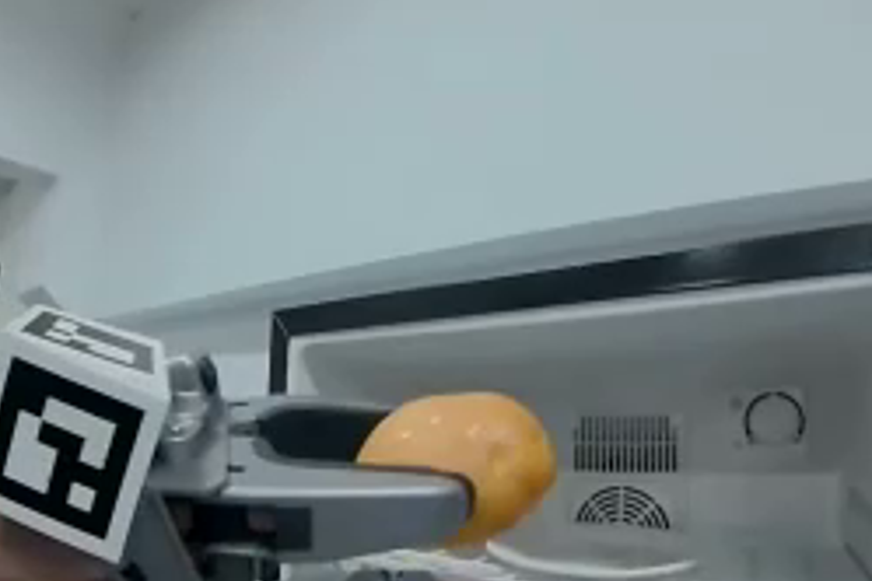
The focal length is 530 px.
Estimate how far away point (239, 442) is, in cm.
21.7
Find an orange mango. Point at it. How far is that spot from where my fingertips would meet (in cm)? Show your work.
Where the fingertips would meet: at (349, 570), depth: about 10.7 cm
Orange mango: at (460, 456), depth: about 21.3 cm
Forward = object depth - fingertip depth = 21.3 - 10.7 = 10.6 cm
Right of the fingertips: about 3.9 cm
Down from the fingertips: about 0.3 cm
Distance = sqrt(forward^2 + right^2 + down^2) = sqrt(10.6^2 + 3.9^2 + 0.3^2) = 11.3 cm
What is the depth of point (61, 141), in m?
2.16
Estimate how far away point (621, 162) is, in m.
0.85
